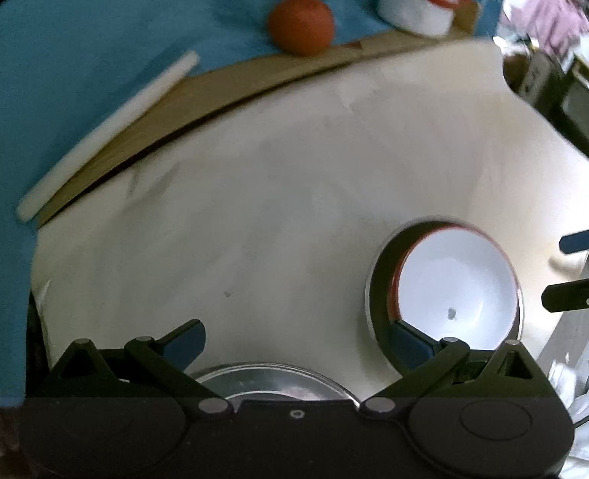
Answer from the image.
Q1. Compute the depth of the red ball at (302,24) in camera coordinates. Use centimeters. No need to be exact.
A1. 21 cm

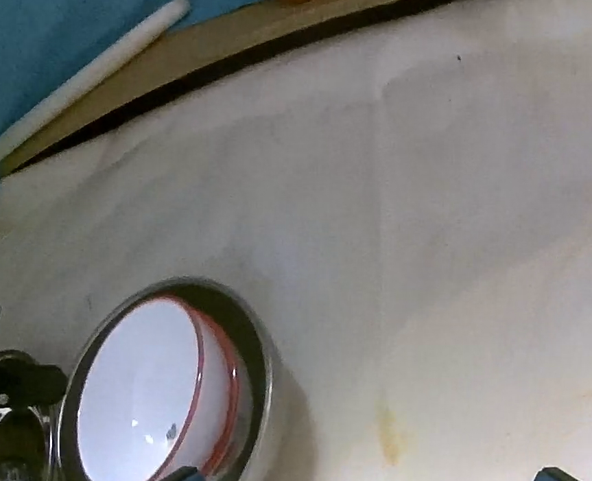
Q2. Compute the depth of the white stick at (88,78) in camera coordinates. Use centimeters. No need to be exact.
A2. 37 cm

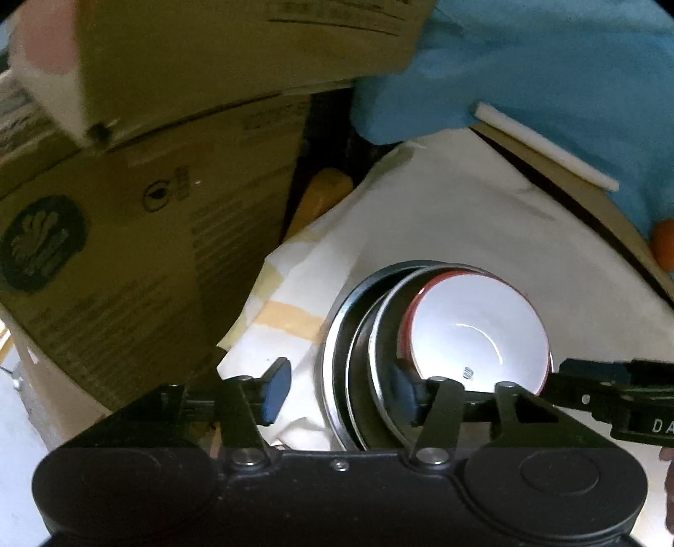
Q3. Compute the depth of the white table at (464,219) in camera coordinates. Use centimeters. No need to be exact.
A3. 29 cm

